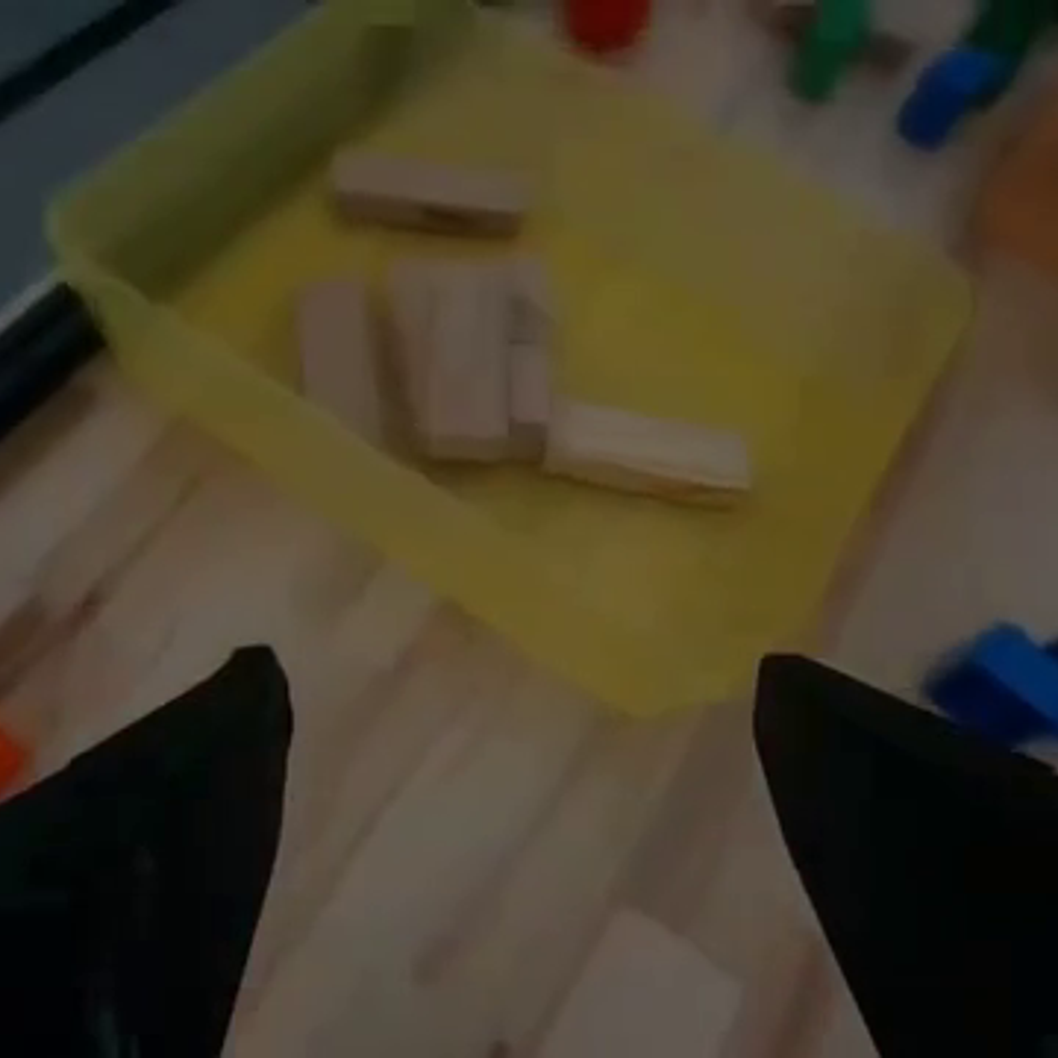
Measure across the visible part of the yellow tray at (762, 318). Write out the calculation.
Actual size ≈ 26.4 cm
Opposite edges: (153, 132), (851, 522)
Apparent size = √((851 − 153)² + (522 − 132)²) = 800 px
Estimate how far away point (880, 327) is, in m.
0.349
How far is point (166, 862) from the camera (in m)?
0.068
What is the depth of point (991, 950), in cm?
6.9
